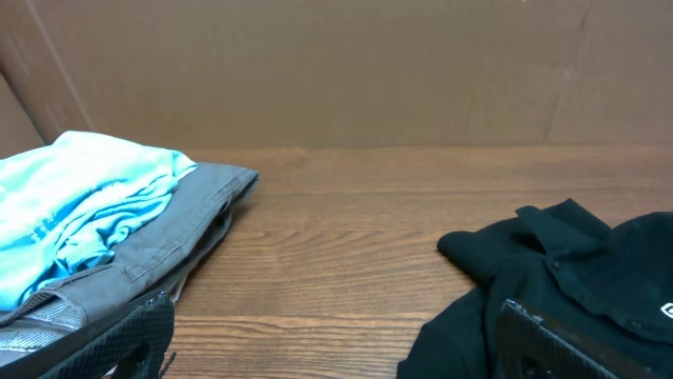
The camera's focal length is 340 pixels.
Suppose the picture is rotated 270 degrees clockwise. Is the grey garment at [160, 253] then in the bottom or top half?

bottom

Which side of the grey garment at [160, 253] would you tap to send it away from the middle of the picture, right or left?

right

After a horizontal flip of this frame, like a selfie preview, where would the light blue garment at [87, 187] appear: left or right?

right

